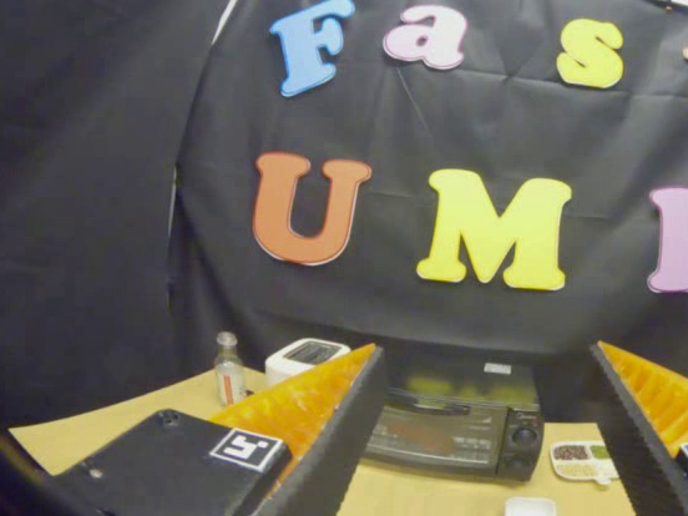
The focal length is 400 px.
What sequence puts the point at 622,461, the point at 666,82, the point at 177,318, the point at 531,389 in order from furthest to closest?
the point at 177,318, the point at 666,82, the point at 531,389, the point at 622,461

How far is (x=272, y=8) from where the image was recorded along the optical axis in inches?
41.63

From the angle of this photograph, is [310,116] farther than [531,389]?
Yes

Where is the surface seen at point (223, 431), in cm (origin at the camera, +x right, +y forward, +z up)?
(-3.6, 9.1, -5.1)

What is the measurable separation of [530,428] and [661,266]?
590mm

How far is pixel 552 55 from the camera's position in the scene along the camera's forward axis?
805mm

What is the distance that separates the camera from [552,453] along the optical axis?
1.999 ft

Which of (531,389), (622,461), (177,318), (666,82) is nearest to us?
(622,461)

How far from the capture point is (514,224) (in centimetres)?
86.0

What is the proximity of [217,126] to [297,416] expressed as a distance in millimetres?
1126

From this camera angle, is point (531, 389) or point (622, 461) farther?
point (531, 389)

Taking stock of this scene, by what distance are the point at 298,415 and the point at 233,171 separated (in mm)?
1056

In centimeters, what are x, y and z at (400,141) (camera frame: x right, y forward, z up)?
(13.1, 94.3, 32.6)

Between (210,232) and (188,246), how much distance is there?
0.361ft

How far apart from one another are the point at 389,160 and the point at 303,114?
292mm

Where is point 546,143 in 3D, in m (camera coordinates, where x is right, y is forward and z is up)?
(0.474, 0.829, 0.311)

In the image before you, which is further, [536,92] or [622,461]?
[536,92]

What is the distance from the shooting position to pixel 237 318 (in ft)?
3.520

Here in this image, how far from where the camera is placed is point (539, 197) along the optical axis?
84.0 cm

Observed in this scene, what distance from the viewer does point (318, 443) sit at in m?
0.097

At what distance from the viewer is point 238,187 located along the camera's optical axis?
1.076 meters

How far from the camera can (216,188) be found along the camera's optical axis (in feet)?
3.528

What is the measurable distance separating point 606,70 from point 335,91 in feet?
2.412
